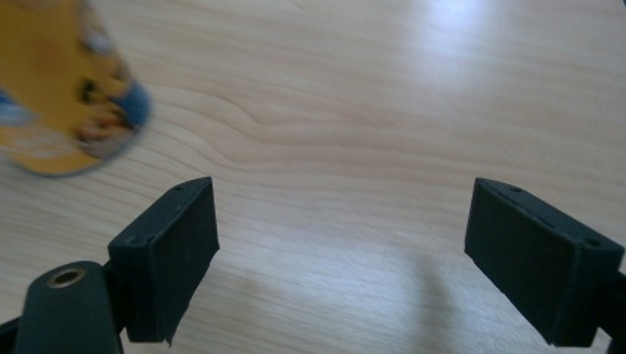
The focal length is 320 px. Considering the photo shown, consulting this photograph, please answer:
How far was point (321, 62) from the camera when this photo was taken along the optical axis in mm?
185

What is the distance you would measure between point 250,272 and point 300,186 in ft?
0.136

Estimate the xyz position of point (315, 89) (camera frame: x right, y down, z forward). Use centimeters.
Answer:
(0.1, -4.7, 17.3)

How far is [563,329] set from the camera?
0.064m

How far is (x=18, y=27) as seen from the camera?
0.339ft

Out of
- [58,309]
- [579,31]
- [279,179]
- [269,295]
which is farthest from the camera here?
[579,31]

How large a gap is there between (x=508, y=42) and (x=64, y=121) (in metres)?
0.232

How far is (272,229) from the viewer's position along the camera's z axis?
130 millimetres

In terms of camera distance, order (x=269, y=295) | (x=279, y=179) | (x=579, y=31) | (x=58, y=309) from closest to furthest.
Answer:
1. (x=58, y=309)
2. (x=269, y=295)
3. (x=279, y=179)
4. (x=579, y=31)

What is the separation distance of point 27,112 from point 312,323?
130mm

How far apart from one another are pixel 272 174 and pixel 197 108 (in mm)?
60

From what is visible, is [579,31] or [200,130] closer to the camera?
[200,130]

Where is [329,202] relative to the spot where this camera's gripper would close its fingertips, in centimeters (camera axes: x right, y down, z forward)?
(-0.1, 0.5, 2.3)

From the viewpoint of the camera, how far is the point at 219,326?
11.1 cm

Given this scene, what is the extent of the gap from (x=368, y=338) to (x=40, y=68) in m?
0.148

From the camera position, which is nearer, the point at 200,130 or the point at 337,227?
the point at 337,227

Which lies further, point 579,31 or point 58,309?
point 579,31

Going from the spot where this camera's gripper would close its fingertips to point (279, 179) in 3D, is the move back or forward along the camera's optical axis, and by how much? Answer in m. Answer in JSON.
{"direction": "forward", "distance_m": 0.030}

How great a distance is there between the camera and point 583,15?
0.202m

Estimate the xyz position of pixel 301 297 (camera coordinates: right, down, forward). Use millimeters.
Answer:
(-4, 43, 115)

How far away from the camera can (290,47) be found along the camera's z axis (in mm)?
193

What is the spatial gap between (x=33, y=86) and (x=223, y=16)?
13.2cm

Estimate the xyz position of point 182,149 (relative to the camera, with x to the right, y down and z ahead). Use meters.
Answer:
(-0.062, -0.013, 0.154)

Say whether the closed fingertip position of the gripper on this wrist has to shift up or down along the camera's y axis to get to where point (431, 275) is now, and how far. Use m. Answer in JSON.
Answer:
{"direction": "down", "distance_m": 0.030}

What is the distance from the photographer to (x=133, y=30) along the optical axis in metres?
0.209

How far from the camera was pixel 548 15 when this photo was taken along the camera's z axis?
7.98 inches

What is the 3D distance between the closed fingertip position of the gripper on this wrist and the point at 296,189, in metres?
0.032
